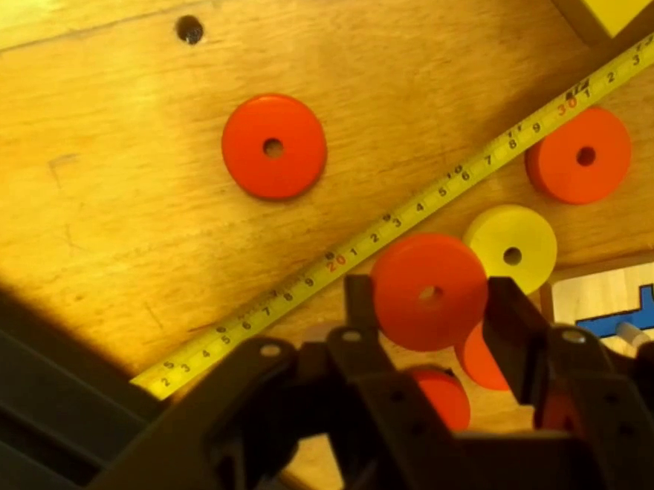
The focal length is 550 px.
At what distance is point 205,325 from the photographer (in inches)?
8.54

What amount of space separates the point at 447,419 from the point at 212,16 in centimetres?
17.8

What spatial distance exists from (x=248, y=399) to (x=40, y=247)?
141mm

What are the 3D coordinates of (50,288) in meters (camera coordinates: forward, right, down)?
(0.210, -0.105, 0.017)

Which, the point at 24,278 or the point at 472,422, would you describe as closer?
the point at 24,278

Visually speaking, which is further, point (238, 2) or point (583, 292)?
point (583, 292)

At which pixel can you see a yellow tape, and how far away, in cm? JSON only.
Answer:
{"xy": [418, 207], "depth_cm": 19.9}

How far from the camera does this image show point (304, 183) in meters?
0.19

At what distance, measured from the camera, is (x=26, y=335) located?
7.45 inches

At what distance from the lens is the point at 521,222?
203 mm

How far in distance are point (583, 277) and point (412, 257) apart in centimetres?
8.7

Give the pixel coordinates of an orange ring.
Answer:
(426, 259)

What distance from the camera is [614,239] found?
21.8 cm

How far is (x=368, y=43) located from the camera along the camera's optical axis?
0.631 feet

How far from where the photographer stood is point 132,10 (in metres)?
0.19

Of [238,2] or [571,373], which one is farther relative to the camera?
[238,2]

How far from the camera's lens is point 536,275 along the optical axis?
209 millimetres

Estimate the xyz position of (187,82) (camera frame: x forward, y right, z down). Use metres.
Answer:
(0.193, -0.049, -0.058)

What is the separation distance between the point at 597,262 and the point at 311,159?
0.12m

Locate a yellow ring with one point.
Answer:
[531, 232]
